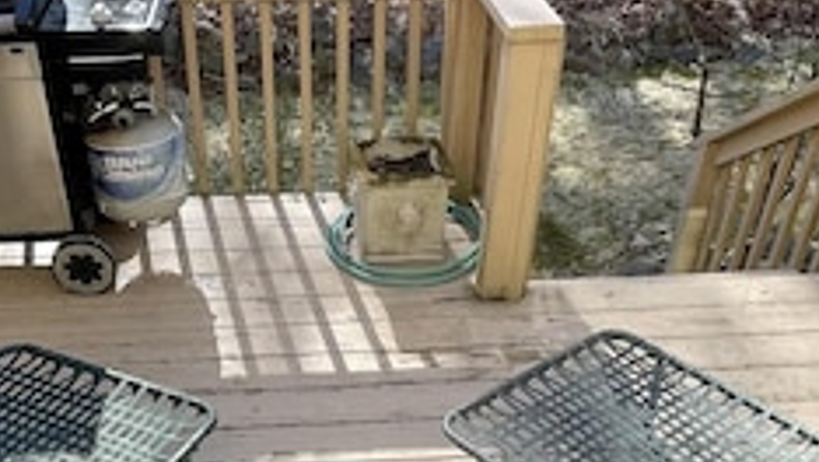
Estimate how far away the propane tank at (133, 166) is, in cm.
258.4
